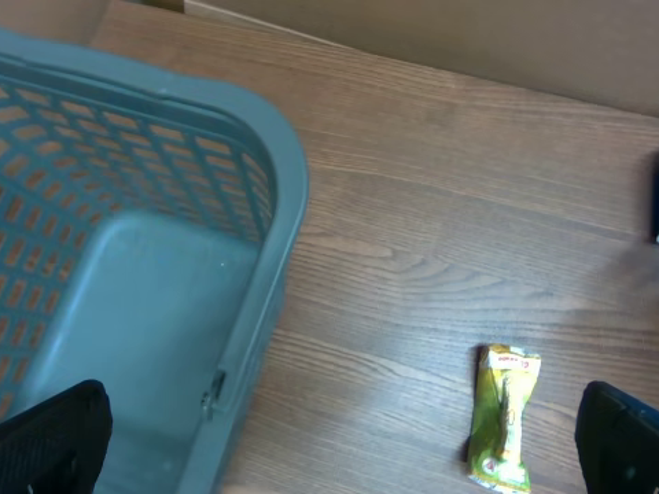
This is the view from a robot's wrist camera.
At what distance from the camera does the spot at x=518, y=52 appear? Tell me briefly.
The spot at x=518, y=52 is at a depth of 53.5 cm.
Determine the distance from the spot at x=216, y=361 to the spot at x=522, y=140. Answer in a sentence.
The straight-line distance between the spot at x=216, y=361 and the spot at x=522, y=140 is 44.9 cm.
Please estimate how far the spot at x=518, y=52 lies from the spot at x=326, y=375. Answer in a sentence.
As the crow flies, the spot at x=518, y=52 to the spot at x=326, y=375 is 44.5 cm.
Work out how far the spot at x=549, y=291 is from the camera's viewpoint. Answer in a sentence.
The distance from the camera to the spot at x=549, y=291 comes out to 50.0 cm.
